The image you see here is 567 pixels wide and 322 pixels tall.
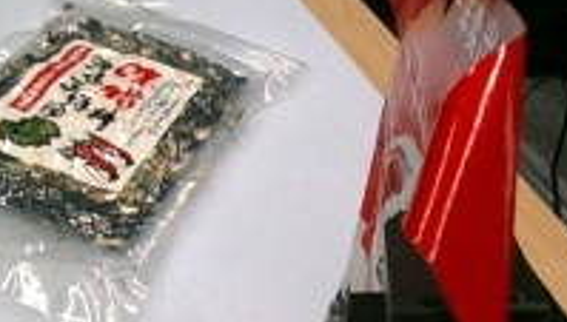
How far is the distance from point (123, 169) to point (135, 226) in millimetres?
44

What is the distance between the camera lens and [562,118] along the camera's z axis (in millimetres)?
1598

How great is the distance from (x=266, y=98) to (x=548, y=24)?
1.336 meters

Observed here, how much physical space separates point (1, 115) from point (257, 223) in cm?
17.1

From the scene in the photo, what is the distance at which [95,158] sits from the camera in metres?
0.402

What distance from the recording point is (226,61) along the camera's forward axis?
1.596 feet

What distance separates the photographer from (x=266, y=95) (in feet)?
1.556

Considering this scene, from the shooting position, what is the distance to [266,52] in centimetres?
49.9

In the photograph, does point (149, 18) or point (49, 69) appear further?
point (149, 18)

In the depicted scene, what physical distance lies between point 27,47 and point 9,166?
0.118m

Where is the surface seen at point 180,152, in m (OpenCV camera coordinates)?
(-0.063, -0.005, 0.417)

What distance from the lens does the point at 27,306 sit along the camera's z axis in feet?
1.137

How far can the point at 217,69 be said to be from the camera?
1.566 ft

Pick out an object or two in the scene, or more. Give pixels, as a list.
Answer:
- clear bag (64,135)
- red foil (457,141)

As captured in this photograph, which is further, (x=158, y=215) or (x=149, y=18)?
(x=149, y=18)

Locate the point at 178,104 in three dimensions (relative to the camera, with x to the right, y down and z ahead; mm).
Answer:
(-69, -38, 446)

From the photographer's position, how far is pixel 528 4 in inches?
62.06

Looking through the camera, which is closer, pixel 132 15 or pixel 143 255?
pixel 143 255
